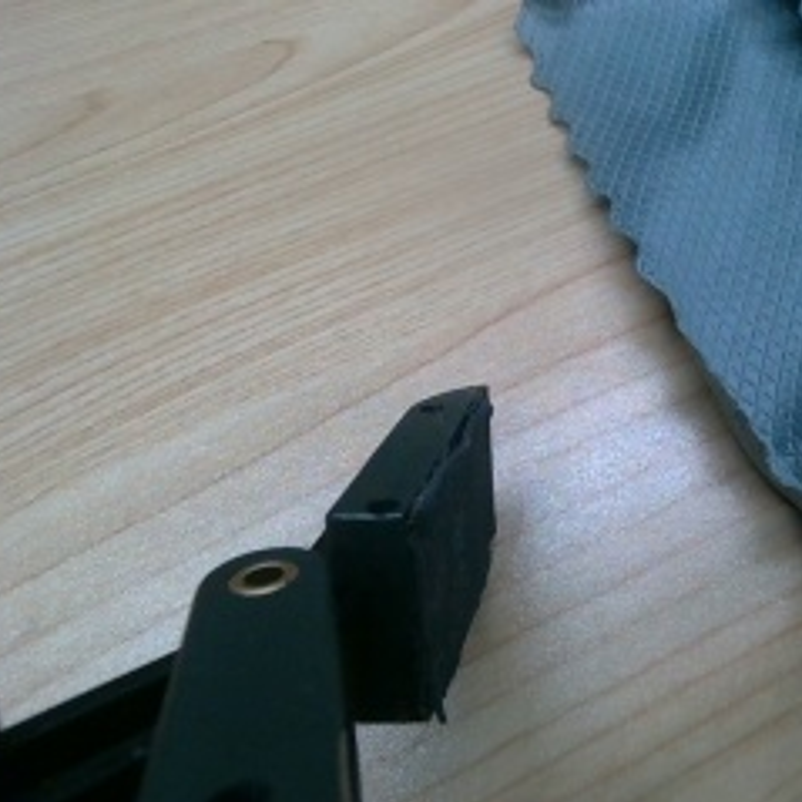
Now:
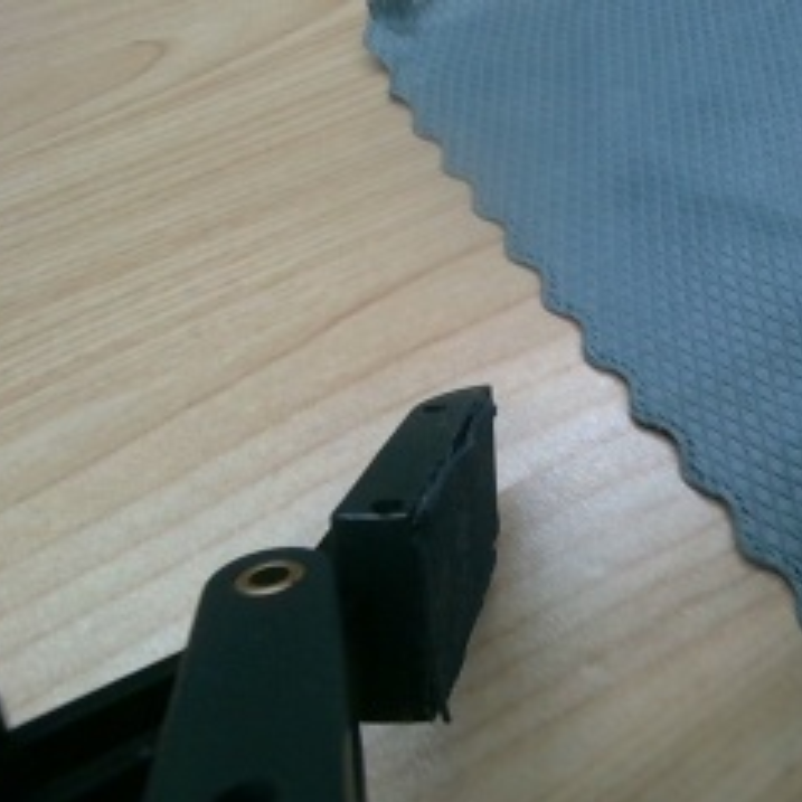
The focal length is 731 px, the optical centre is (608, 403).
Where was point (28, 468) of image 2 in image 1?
[188, 466]
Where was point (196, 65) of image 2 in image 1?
[326, 64]
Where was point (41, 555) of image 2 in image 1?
[206, 555]
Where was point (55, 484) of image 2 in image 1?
[215, 484]
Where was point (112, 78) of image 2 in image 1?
[245, 76]
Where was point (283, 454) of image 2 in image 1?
hidden
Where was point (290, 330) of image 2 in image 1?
[437, 335]
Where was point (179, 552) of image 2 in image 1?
hidden
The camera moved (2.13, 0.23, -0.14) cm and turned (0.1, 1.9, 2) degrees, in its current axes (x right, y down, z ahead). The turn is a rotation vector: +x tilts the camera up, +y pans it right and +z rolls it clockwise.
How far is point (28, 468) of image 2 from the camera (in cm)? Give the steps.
In image 1: (188, 466)
Lens distortion: small
Without the rotation = (188, 466) rotated by (-0.1, -1.9, -2) degrees = (158, 484)
Shift in x = 158 − 28 = 130 px
Pixels from centre = 158 − 608 = -450 px
Depth = (focal length × move right − pixels from centre × move ahead) ÷ shift = (731 × 2.13 − (-450) × (-0.14)) ÷ 130 = (1557.03 − 63) ÷ 130 = 1494.03 ÷ 130 = 11.5 cm
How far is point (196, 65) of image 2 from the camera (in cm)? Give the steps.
In image 1: (326, 64)
Lens distortion: small
Without the rotation = (326, 64) rotated by (-0.1, -1.9, -2) degrees = (286, 71)
Shift in x = 286 − 196 = 90 px
Pixels from centre = 286 − 608 = -322 px
Depth = (focal length × move right − pixels from centre × move ahead) ÷ shift = (731 × 2.13 − (-322) × (-0.14)) ÷ 90 = (1557.03 − 45.08) ÷ 90 = 1511.95 ÷ 90 = 16.8 cm
